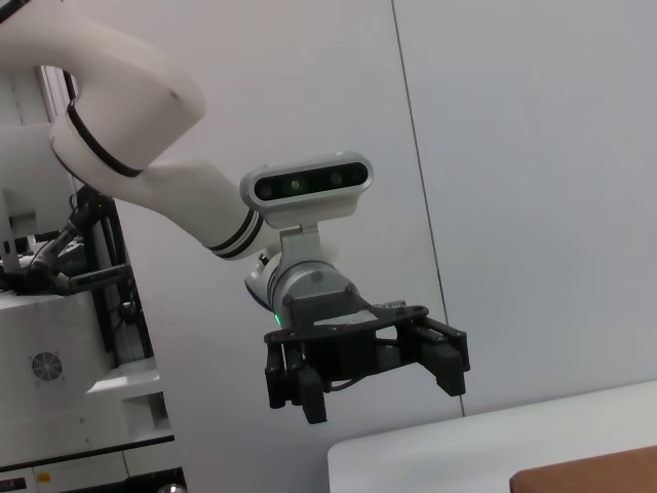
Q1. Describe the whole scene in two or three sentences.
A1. A white robot arm reaches in from the upper left, with a camera and a black gripper at its end. Behind it is a plain pale wall with a thin dark seam, and white equipment with a round vent stands at the left. A white surface and part of a brown object show at the lower right.

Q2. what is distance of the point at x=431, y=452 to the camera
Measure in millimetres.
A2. 820 mm

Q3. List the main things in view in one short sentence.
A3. There is a white robot arm with a camera and black gripper, a pale wall, white equipment with a vent, a white surface and a brown object.

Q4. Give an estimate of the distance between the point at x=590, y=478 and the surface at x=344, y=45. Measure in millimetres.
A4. 582 mm

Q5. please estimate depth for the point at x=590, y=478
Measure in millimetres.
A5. 562 mm

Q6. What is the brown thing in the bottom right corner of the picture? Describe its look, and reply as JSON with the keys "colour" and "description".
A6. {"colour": "brown", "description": "a flat-topped object with a rounded corner, only partly in view"}

